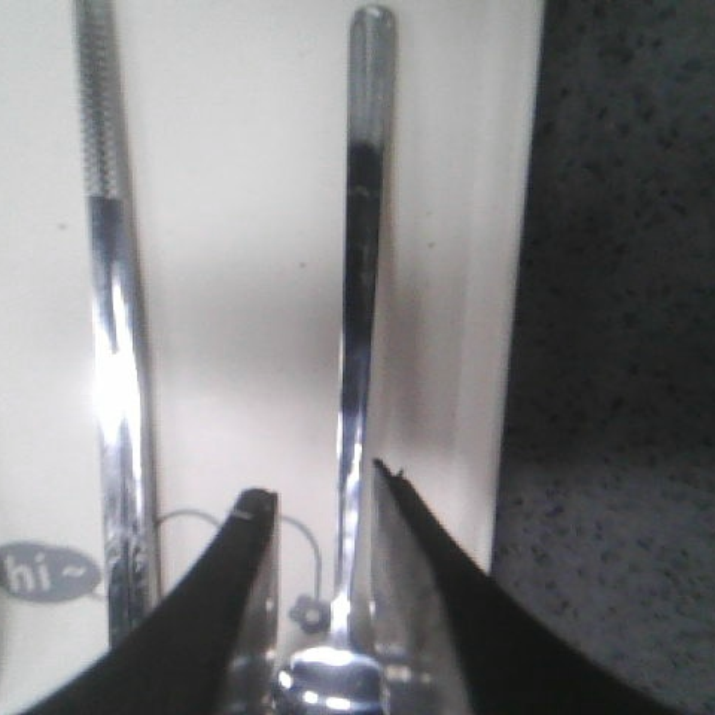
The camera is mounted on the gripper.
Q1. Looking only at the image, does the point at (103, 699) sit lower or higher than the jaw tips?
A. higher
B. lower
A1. B. lower

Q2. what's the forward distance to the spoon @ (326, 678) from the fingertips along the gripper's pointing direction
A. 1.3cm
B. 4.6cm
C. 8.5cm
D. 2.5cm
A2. B. 4.6cm

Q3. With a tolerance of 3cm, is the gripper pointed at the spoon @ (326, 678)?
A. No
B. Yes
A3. A. No

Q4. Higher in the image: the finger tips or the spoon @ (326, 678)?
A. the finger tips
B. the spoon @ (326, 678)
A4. A. the finger tips

